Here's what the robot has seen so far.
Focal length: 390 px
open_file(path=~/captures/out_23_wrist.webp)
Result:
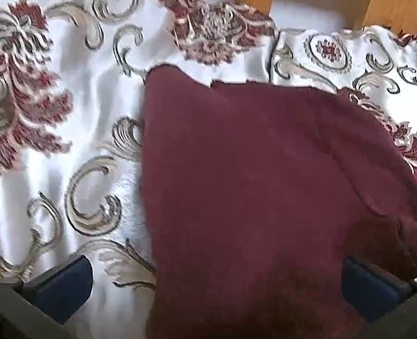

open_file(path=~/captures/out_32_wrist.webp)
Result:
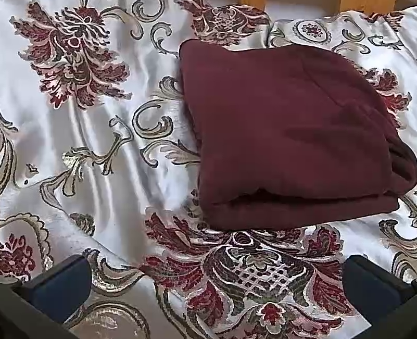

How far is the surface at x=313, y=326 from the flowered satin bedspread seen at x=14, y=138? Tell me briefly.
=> approx 276 mm
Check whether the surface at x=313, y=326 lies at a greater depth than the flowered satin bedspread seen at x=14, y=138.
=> No
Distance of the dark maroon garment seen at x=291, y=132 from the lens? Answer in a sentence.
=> The depth is 323 mm.
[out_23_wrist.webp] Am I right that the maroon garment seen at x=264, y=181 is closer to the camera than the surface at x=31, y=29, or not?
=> Yes
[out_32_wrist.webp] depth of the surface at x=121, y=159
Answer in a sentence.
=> I'd say 333 mm.
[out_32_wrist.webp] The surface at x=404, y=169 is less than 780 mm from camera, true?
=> Yes
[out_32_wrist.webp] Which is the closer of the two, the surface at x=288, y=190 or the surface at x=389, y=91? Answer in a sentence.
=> The surface at x=288, y=190 sits closer.
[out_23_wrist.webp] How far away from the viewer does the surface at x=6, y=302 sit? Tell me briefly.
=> 82 mm.
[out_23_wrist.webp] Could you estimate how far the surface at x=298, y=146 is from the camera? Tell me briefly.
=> About 280 mm.
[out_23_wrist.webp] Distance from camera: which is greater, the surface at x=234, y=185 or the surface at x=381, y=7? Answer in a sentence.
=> That's the surface at x=381, y=7.
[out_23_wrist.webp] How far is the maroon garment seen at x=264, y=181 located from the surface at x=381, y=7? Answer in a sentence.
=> I get 409 mm.
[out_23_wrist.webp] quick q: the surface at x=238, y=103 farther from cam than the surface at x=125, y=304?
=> Yes
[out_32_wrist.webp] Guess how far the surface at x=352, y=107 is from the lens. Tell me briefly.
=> 343 mm from the camera.
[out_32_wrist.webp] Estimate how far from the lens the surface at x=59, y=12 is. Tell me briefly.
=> 433 mm or so.
